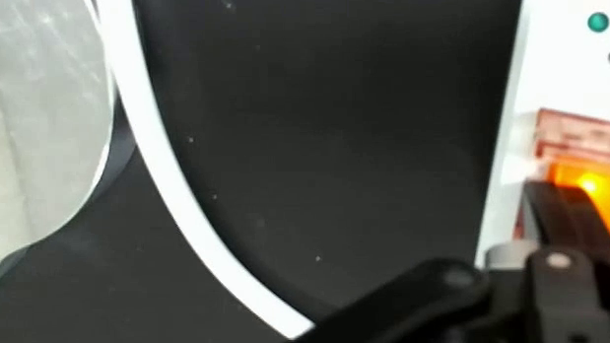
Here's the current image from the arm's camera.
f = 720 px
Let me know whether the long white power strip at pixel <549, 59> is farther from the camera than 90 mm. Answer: Yes.
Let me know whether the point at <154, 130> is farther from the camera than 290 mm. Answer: No.
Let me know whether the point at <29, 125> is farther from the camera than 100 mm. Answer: Yes.
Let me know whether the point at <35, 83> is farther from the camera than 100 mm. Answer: Yes.
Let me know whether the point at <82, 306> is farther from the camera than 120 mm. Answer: Yes.
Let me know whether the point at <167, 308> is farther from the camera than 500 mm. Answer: No.
